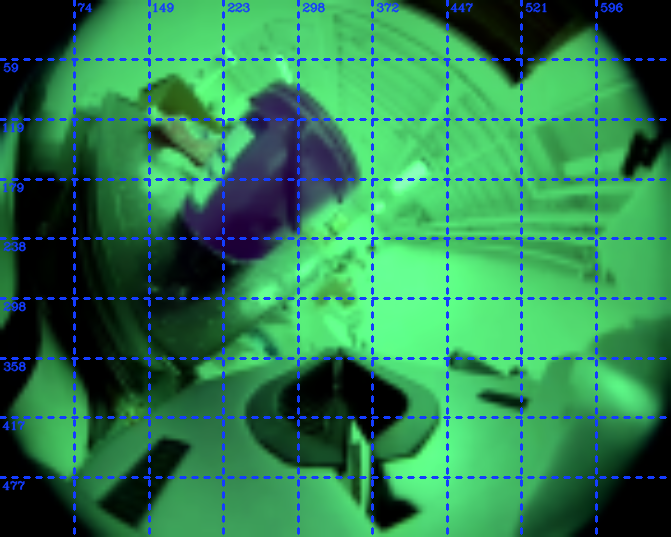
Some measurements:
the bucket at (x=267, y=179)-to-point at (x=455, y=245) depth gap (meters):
1.968
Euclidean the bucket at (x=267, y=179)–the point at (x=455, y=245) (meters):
2.772
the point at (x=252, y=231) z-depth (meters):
0.145
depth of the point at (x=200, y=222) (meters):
0.121
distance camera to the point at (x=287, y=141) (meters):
0.098
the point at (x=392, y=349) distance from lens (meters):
1.542
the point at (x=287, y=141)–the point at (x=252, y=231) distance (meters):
0.088
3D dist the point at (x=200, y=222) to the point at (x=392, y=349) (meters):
1.842
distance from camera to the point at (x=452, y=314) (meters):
1.350
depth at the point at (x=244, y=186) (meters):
0.114
